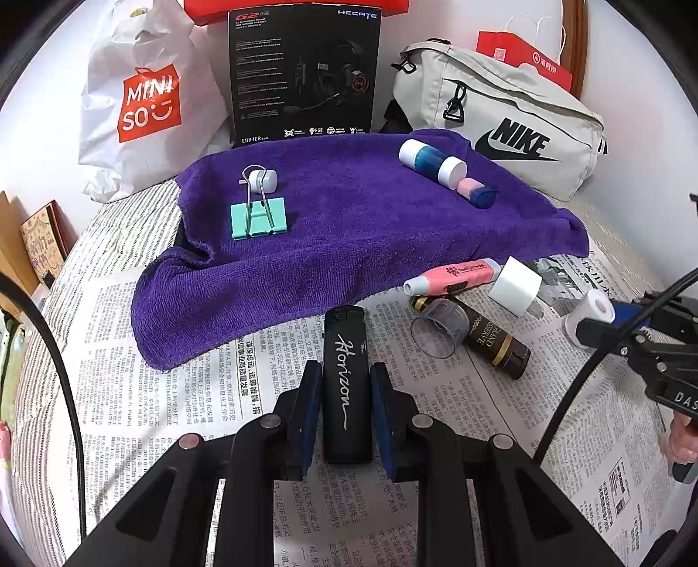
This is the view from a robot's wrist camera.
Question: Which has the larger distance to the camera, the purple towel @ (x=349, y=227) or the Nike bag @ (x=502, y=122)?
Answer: the Nike bag

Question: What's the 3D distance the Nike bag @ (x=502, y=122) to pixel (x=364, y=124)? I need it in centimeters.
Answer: 21.2 cm

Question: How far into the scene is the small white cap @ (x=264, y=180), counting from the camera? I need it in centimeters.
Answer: 21.8 cm

